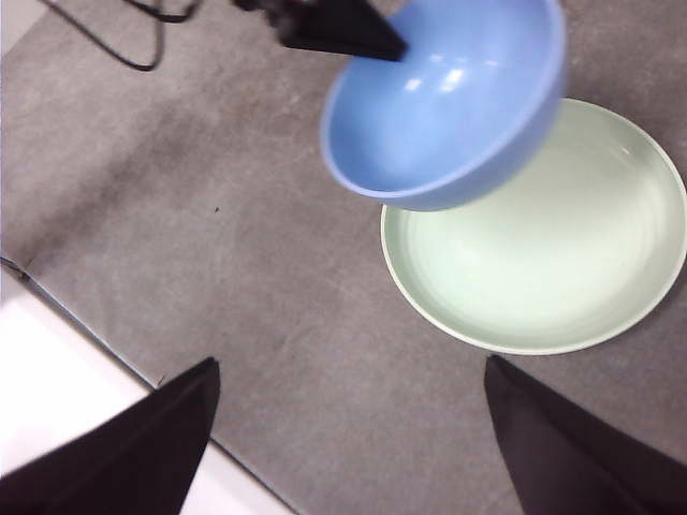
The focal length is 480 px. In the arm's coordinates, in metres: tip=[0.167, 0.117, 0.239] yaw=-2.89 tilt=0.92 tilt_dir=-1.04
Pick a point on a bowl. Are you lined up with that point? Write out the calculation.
Bowl: pixel (451, 97)
Where the gripper would land if lowered straight down: (465, 462)
Error right in the image ≈ 0.026 m (as if seen from straight overhead; perspective puts the point's pixel left of the landing spot)
Error up in the image ≈ 0.189 m
Image right, in the arm's axes = (cos(yaw), sin(yaw)) = (cos(-2.89), sin(-2.89)) = (-0.969, -0.249)
Image up, in the arm's axes = (-sin(yaw), cos(yaw)) = (0.249, -0.969)
Move = error right * image right + error up * image up = 0.026 * (-0.969, -0.249) + 0.189 * (0.249, -0.969) = (0.022, -0.190) m
Goal = tip + move = (0.167, 0.117) + (0.022, -0.190) = (0.189, -0.073) m
Distance to move = sqrt(0.022^2 + (-0.190)^2) = 0.191 m
Lined up (within 0.02 m)? 0.191 >= 0.02, so no
